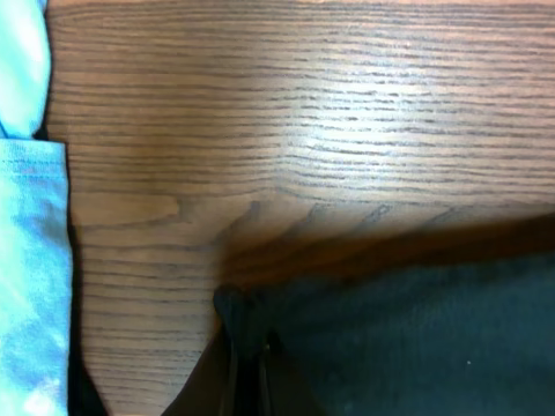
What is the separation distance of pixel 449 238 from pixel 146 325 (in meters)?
0.160

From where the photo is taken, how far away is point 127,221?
183 mm

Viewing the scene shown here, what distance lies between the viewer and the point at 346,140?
180mm

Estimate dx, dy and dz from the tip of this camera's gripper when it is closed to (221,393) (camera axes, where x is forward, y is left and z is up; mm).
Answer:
(-34, 2, 4)

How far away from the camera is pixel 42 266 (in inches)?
6.46

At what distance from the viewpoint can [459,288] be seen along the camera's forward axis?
0.694 feet

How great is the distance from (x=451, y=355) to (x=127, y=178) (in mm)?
206

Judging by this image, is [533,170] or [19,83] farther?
[533,170]

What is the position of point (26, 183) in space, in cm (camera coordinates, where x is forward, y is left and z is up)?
(15.8, 11.2, 1.1)

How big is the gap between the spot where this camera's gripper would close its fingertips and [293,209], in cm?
9.7

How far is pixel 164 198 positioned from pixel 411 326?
15.5 cm

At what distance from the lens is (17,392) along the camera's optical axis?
0.165 metres

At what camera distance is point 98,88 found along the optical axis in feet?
0.561

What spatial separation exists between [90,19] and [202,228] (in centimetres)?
11.0

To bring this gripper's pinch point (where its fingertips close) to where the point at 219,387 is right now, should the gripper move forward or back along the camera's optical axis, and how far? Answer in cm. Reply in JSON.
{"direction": "back", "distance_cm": 3.3}

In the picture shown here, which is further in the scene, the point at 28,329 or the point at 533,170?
the point at 533,170

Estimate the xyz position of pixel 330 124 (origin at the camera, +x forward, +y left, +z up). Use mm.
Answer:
(178, -24, 39)

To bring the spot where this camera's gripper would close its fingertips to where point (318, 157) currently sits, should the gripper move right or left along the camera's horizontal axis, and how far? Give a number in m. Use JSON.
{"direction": "right", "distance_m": 0.027}

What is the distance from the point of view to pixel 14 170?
155 millimetres

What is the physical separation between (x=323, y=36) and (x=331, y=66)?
0.045 ft

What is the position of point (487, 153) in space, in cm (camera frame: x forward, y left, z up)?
(18.3, -9.8, 2.6)

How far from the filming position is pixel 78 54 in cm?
16.8

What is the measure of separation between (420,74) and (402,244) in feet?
0.264

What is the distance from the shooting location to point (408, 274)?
200mm

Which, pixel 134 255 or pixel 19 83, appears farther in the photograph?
pixel 134 255
